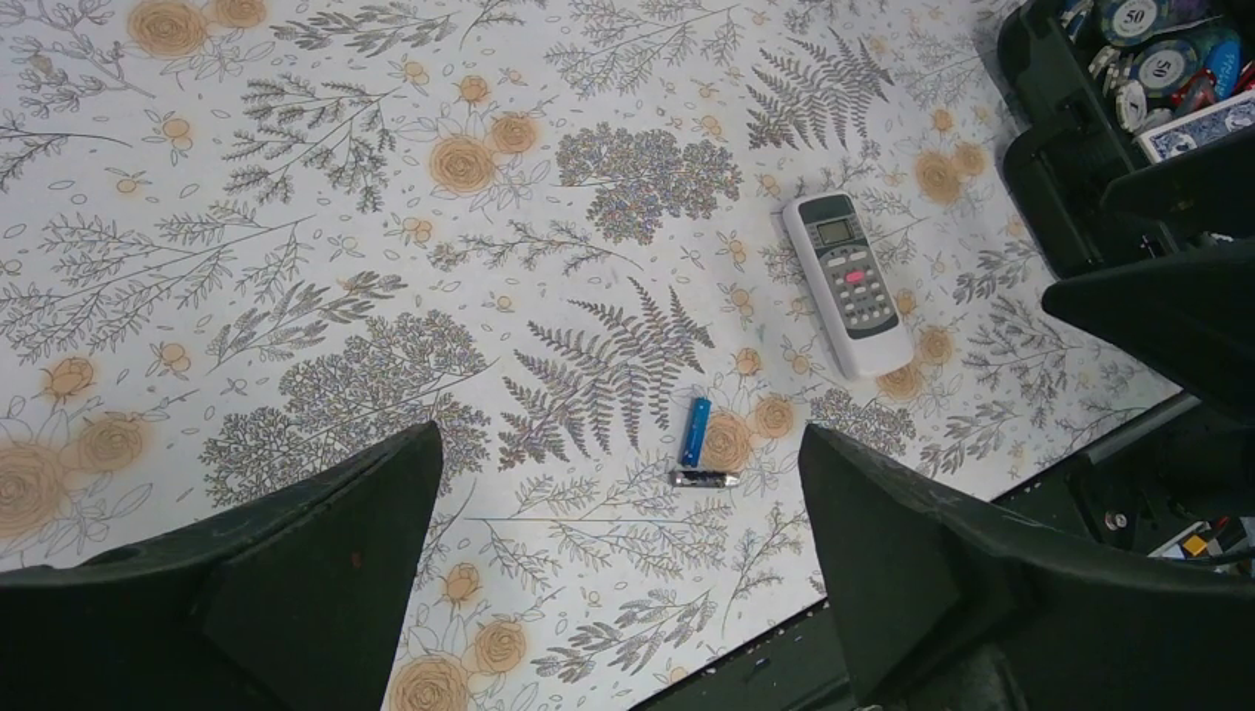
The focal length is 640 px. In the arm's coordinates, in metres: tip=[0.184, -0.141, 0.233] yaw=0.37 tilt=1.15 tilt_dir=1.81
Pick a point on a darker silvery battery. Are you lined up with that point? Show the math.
Darker silvery battery: pixel (685, 477)
Where the gripper would land if lowered straight down: (518, 494)
Offset right in the image ≈ 0.098 m
Offset up in the image ≈ 0.011 m
Image right, in the arm's axes = (cos(yaw), sin(yaw)) = (cos(0.37), sin(0.37)) = (0.932, 0.362)
Image up, in the arm's axes = (-sin(yaw), cos(yaw)) = (-0.362, 0.932)
Move = offset right × image right + offset up × image up = 0.098 × (0.932, 0.362) + 0.011 × (-0.362, 0.932) = (0.087, 0.046) m
New position = tip + move = (0.184, -0.141) + (0.087, 0.046) = (0.271, -0.095) m
Distance to move = √(0.087² + 0.046²) = 0.098 m
Lined up (within 0.02 m)? 0.098 ≥ 0.02, so no
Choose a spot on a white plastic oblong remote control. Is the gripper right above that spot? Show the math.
White plastic oblong remote control: pixel (865, 326)
Where the gripper would land if lowered straight down: (518, 494)
Offset right in the image ≈ 0.225 m
Offset up in the image ≈ 0.113 m
Image right, in the arm's axes = (cos(yaw), sin(yaw)) = (cos(0.37), sin(0.37)) = (0.932, 0.362)
Image up, in the arm's axes = (-sin(yaw), cos(yaw)) = (-0.362, 0.932)
Move = offset right × image right + offset up × image up = 0.225 × (0.932, 0.362) + 0.113 × (-0.362, 0.932) = (0.169, 0.187) m
New position = tip + move = (0.184, -0.141) + (0.169, 0.187) = (0.353, 0.046) m
Distance to move = √(0.169² + 0.187²) = 0.252 m
Lined up (within 0.02 m)? 0.252 ≥ 0.02, so no
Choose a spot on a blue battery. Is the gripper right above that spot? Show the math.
Blue battery: pixel (699, 415)
Where the gripper would land if lowered straight down: (518, 494)
Offset right in the image ≈ 0.107 m
Offset up in the image ≈ 0.049 m
Image right, in the arm's axes = (cos(yaw), sin(yaw)) = (cos(0.37), sin(0.37)) = (0.932, 0.362)
Image up, in the arm's axes = (-sin(yaw), cos(yaw)) = (-0.362, 0.932)
Move = offset right × image right + offset up × image up = 0.107 × (0.932, 0.362) + 0.049 × (-0.362, 0.932) = (0.082, 0.084) m
New position = tip + move = (0.184, -0.141) + (0.082, 0.084) = (0.266, -0.057) m
Distance to move = √(0.082² + 0.084²) = 0.117 m
Lined up (within 0.02 m)? 0.117 ≥ 0.02, so no
